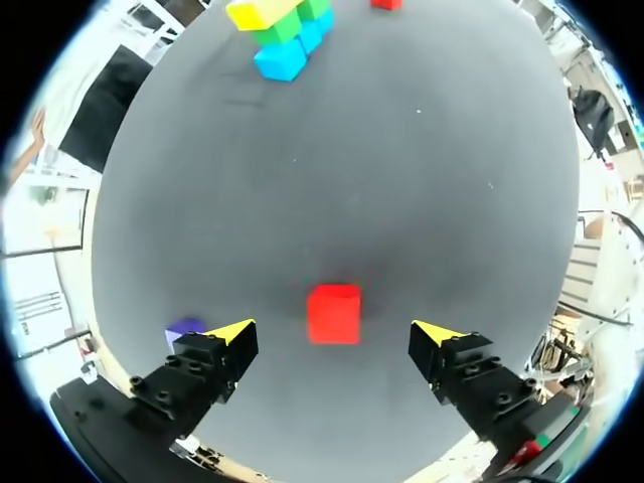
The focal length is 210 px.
Pixel (197, 133) — depth? A rough figure will do. Answer in a sentence.
Pixel (197, 133) sits 0.16 meters from the camera.
How far away does pixel (512, 288) sit from the point where this was shot? A rough figure will do. Answer in a sentence.
Judging by eye, pixel (512, 288) is 0.13 meters from the camera.
Pixel (326, 86) is how far from the camera? A rough figure will do. Answer in a sentence.
Seen from the camera, pixel (326, 86) lies at a depth of 0.14 meters.
Looking at this photo, what's the depth of pixel (476, 381)? A rough figure will do. Answer in a sentence.
The camera's distance to pixel (476, 381) comes out to 0.05 meters.
Could you tell me how far apart pixel (295, 421) and pixel (454, 328) really are? A rough figure will do. Answer in a sentence.
Pixel (454, 328) lies at a distance from pixel (295, 421) of about 0.18 meters.
Pixel (454, 328) or pixel (295, 421): which one is farther away from the camera? Answer in a sentence.
As for pixel (454, 328) and pixel (295, 421), the farther away is pixel (295, 421).
I want to know how far pixel (470, 148) is from the camera. A rough figure will do. Answer in a sentence.
The range from the camera to pixel (470, 148) is 0.13 meters.
